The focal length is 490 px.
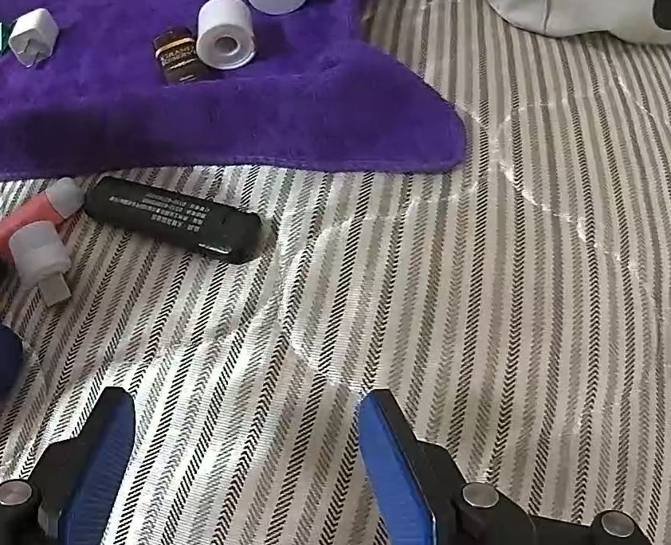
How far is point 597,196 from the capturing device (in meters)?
0.190

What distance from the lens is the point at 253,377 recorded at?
16.3 cm

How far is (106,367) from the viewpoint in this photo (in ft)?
0.547

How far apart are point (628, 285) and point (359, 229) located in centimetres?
11.2

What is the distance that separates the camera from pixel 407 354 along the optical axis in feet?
0.538

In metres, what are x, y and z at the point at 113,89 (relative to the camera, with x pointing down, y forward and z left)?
(-0.103, 0.237, 0.119)

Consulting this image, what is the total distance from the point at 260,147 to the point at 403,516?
0.508 feet

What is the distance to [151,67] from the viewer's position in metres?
0.243

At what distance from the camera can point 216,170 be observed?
8.17 inches

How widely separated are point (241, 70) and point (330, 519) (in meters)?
0.208

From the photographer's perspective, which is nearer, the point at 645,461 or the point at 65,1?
the point at 645,461

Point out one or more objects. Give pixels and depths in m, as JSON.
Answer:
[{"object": "pen", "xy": [25, 217], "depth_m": 0.189}]

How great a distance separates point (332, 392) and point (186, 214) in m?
0.088

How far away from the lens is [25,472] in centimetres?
14.6

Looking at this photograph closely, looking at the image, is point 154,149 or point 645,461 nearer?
point 645,461

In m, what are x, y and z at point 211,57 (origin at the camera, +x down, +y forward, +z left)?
(-0.110, 0.226, 0.060)

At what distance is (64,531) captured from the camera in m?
0.063

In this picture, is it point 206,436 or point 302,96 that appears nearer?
point 206,436
